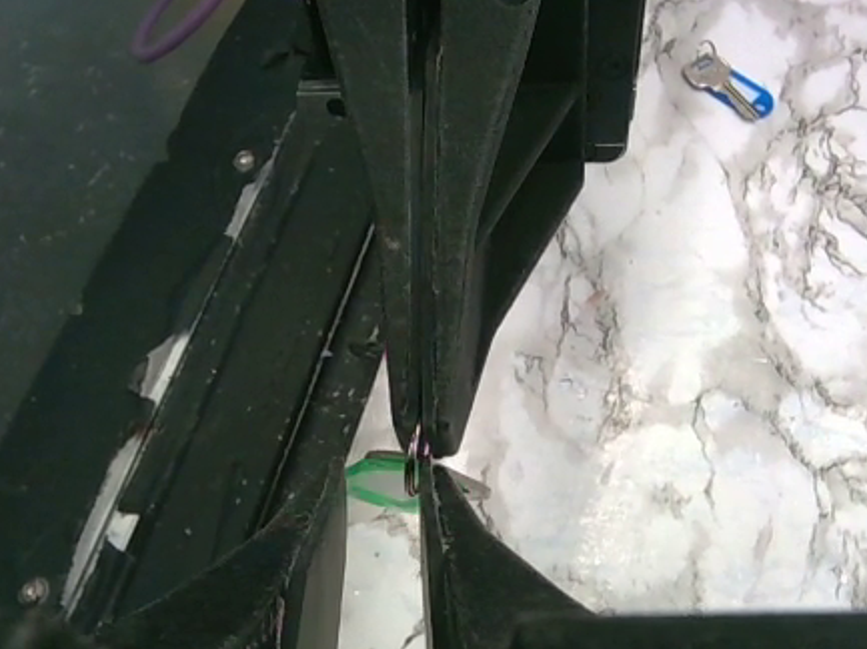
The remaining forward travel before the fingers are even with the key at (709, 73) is 34.8 centimetres.
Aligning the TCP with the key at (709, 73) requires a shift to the right.
